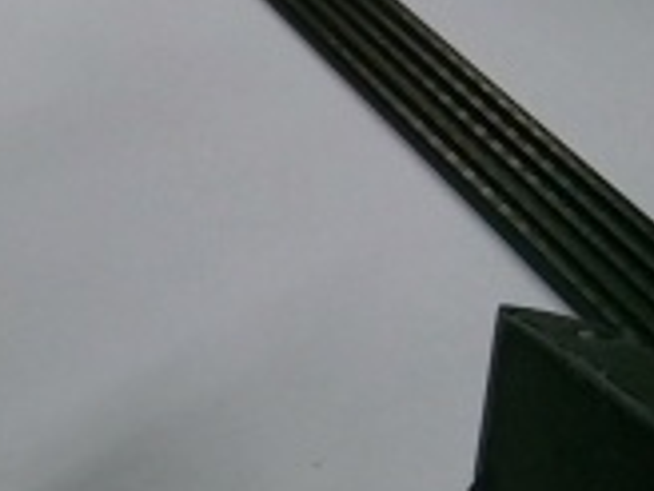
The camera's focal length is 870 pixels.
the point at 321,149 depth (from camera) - 18.4 cm.
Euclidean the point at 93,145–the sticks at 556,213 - 9.2 cm.
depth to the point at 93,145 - 16.9 cm.
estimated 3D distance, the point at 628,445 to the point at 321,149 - 11.1 cm.
